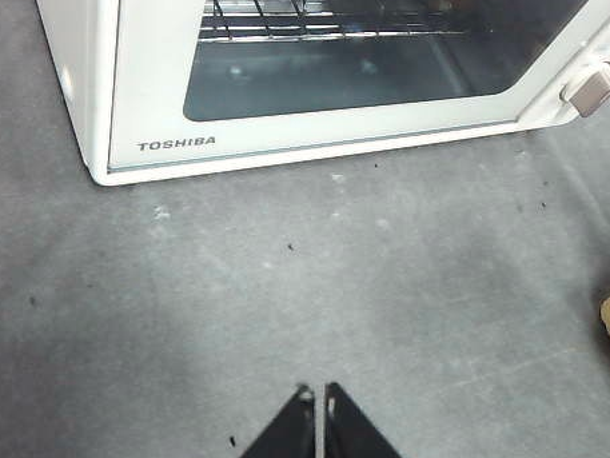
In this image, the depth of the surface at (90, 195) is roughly 0.352 meters.
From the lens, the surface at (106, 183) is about 0.323 meters away.
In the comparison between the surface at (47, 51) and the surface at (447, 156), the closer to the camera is the surface at (47, 51).
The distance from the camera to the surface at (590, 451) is 0.369 meters.
